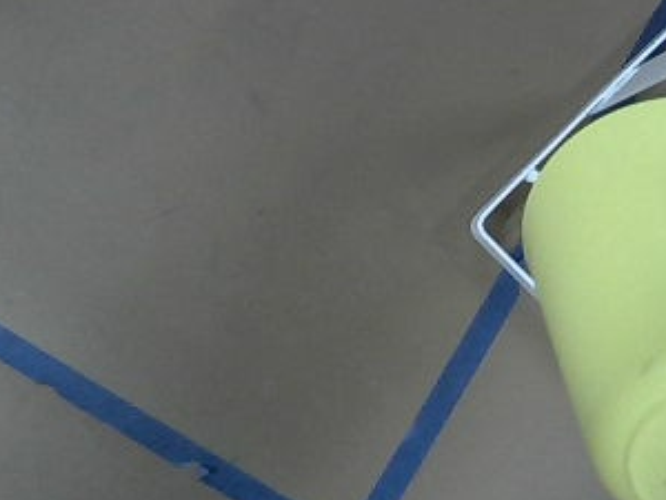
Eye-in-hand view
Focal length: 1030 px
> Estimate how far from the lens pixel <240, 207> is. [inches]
13.9
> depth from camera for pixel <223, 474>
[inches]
13.9
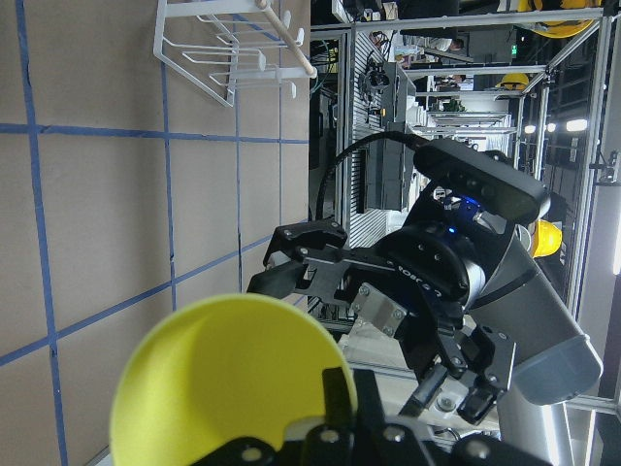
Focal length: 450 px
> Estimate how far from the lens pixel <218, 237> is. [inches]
35.1
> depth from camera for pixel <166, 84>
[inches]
27.5
